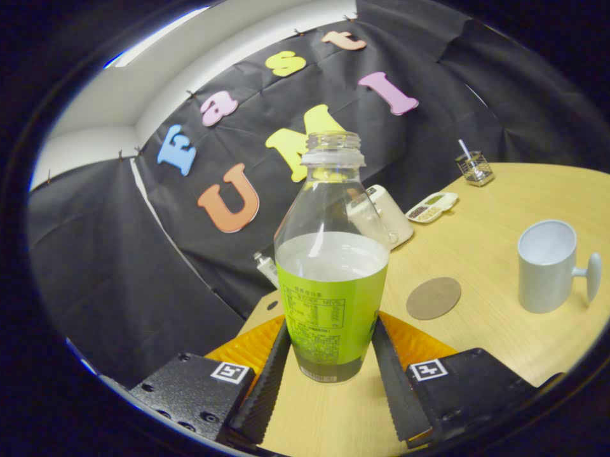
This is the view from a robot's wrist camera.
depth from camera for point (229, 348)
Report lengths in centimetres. About 9 cm
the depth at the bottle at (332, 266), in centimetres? About 9 cm
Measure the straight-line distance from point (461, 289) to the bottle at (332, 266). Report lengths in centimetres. About 29 cm
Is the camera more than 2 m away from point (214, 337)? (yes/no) No
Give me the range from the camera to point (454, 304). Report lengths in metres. About 0.22 m
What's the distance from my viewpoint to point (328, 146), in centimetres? About 9 cm
